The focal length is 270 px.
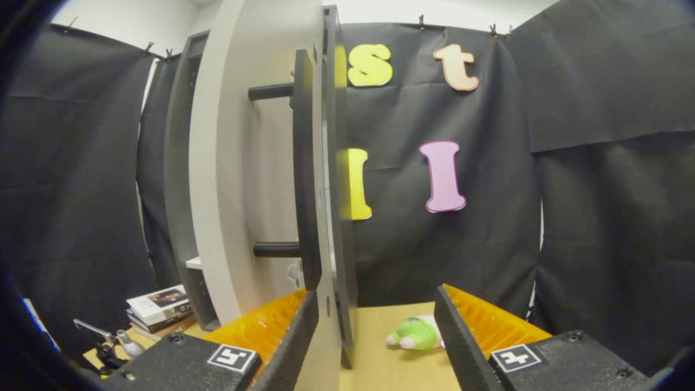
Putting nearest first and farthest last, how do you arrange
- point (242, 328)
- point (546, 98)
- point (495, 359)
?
point (495, 359) → point (242, 328) → point (546, 98)

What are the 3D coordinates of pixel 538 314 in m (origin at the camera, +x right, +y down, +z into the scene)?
(0.774, 0.578, 0.746)

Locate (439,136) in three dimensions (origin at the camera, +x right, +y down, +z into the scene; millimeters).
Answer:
(310, -227, 818)

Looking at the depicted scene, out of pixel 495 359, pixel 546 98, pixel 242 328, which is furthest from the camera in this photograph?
pixel 546 98

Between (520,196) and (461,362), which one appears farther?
(520,196)

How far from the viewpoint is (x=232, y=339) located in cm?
8.3

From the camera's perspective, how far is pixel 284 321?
107 mm

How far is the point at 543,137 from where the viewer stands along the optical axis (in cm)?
70.6

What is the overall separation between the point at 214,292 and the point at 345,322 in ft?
1.229

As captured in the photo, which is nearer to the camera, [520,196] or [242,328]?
[242,328]

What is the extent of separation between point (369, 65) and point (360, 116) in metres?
0.241

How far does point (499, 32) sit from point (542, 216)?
0.944 metres

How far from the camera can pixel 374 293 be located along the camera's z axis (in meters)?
0.850

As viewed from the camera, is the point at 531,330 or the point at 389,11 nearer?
the point at 531,330

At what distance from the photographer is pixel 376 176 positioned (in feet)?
2.745

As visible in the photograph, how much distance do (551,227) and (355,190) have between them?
736 mm

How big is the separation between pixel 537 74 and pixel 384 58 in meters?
0.590

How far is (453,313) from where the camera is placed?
0.335ft

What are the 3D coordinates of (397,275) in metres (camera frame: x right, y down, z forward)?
(0.166, 0.316, 0.839)

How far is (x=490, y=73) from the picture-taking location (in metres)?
0.782

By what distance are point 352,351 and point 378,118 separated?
31.67 inches

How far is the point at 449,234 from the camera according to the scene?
2.677ft

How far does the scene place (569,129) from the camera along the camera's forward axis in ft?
1.912
